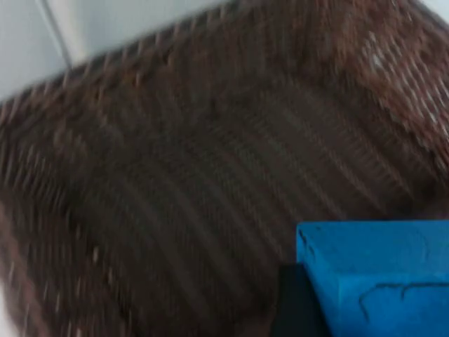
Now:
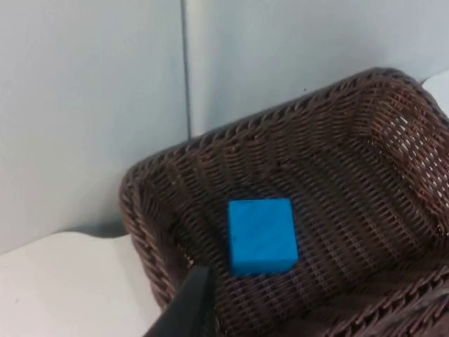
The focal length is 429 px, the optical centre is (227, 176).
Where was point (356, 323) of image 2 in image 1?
hidden
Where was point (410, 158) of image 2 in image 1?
[388, 76]
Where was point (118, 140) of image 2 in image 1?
out of view
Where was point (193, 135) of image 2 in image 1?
[73, 59]
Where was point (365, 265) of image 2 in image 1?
hidden
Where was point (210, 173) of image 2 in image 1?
[112, 118]
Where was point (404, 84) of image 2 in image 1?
out of view
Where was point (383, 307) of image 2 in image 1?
hidden
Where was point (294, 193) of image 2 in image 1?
[237, 138]
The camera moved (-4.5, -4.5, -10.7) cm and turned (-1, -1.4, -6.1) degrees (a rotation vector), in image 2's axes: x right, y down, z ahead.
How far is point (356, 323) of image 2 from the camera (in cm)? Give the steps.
In image 1: hidden, so can't triangulate
Estimated depth: about 30.5 cm
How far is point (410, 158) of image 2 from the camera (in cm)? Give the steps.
In image 1: (388, 76)
Lens distortion: small
Corrected for the turn = (388, 76) rotated by (1, 1.4, 6.1) degrees = (411, 86)
Disparity in y = 86 - 158 = -72 px
Pixels from centre = 86 - 176 = -90 px
Depth = (focal length * move down - pixels from centre * move ahead) / disparity = (429 * (-4.5) - (-90) * (-10.7)) / (-72) = (-1930.5 - 963) / (-72) = -2893.5 / (-72) = 40.2 cm
